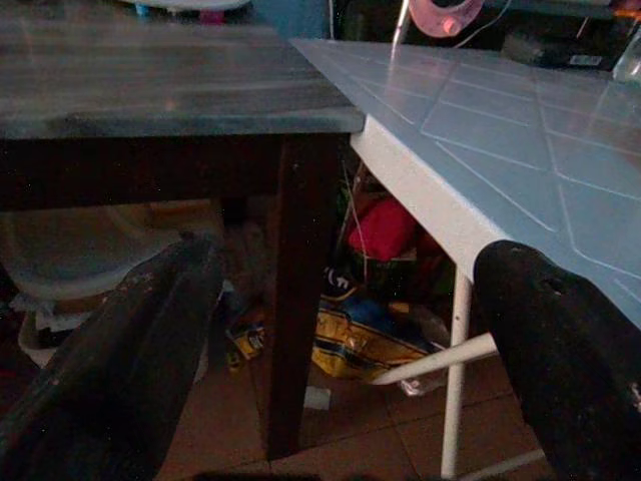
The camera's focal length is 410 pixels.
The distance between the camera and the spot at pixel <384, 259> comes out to 102 cm.
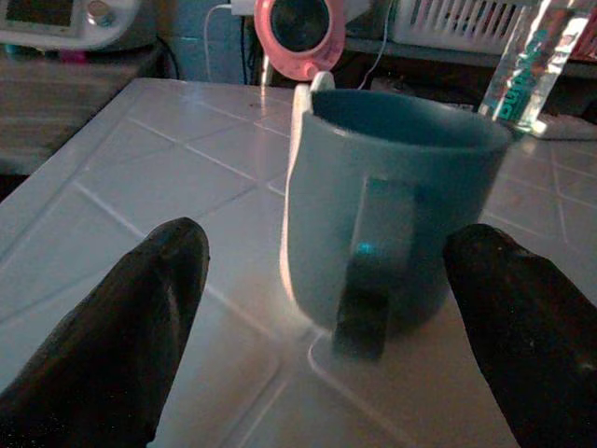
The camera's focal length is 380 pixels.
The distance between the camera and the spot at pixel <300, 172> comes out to 14 cm.
